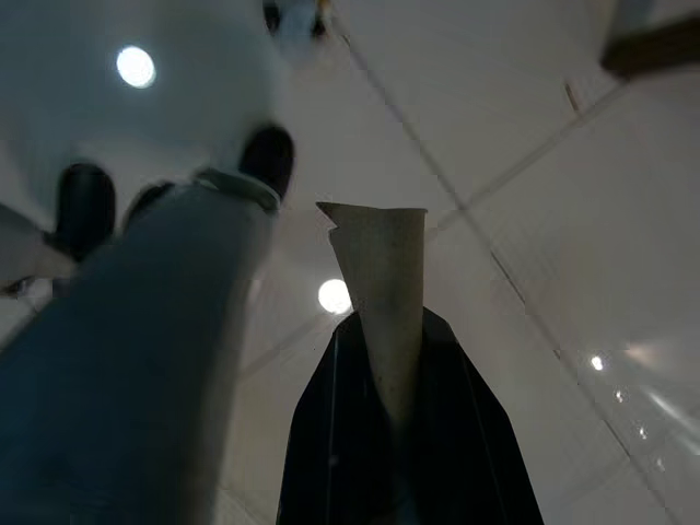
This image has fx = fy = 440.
Which would the camera see as farther away: the surface at <596, 455> or the surface at <371, 322>?
Options: the surface at <596, 455> | the surface at <371, 322>
=> the surface at <596, 455>
Can you estimate how far the surface at <433, 190> is from the surface at <596, 455>?
Options: 1.105 m | 0.682 m
=> 0.682 m
closest to cam between the surface at <382, 282> and the surface at <433, 190>?
Options: the surface at <433, 190> | the surface at <382, 282>
=> the surface at <382, 282>
The surface at <88, 176> — depth?
Options: 1.124 m | 0.632 m
=> 0.632 m
Depth of the surface at <341, 23> from the viewer?
Options: 0.144 m | 0.615 m | 0.298 m
=> 0.615 m
What depth does the camera see the surface at <406, 147> at?
Options: 2.454 m | 1.036 m | 0.674 m | 1.595 m
=> 0.674 m
